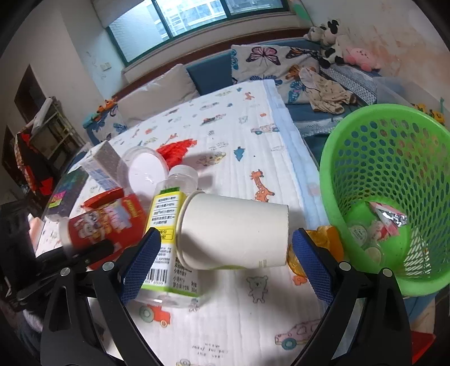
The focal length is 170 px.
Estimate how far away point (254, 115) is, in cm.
32.0
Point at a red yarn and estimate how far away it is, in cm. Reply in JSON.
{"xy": [174, 151], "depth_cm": 23.7}
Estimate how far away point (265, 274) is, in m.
0.140
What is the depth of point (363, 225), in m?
0.275
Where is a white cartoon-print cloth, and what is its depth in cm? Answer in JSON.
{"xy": [253, 318], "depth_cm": 11.5}
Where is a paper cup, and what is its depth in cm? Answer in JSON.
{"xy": [221, 231], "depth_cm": 12.2}
